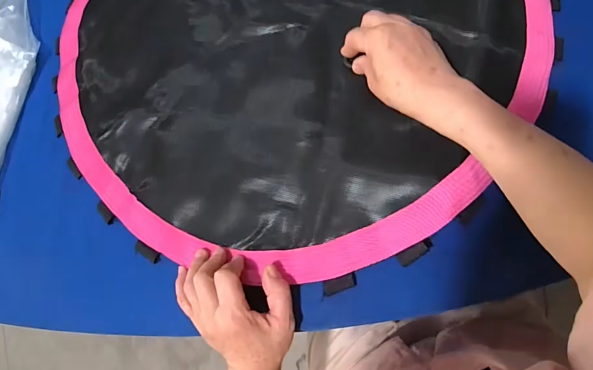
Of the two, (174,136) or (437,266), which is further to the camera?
(174,136)

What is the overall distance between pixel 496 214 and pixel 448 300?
10.7 cm

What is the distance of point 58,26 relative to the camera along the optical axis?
0.570 meters

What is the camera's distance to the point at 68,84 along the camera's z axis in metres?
0.536

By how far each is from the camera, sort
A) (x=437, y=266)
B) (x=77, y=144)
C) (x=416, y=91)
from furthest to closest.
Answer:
(x=77, y=144), (x=437, y=266), (x=416, y=91)

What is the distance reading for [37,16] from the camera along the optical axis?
1.983ft

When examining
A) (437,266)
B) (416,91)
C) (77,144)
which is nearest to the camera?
(416,91)

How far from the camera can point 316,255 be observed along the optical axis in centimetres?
42.4

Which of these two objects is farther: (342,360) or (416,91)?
(342,360)

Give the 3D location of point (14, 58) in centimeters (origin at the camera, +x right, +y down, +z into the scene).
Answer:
(-48.8, -19.3, 54.3)

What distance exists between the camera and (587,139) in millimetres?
369

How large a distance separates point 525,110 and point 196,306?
1.360 feet

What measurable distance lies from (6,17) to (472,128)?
0.802 meters

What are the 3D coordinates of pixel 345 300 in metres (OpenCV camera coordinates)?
(0.050, 0.124, 0.419)

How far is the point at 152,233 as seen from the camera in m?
0.464

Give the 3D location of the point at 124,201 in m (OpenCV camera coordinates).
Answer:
(-0.217, 0.024, 0.478)

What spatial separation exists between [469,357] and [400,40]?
353 mm

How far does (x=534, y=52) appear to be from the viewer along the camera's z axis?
0.405 meters

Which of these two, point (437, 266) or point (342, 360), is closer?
point (437, 266)

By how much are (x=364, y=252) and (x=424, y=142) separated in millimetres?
132

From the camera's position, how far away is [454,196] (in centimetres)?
38.6

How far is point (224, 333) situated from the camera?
1.266 ft

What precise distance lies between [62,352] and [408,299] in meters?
1.348
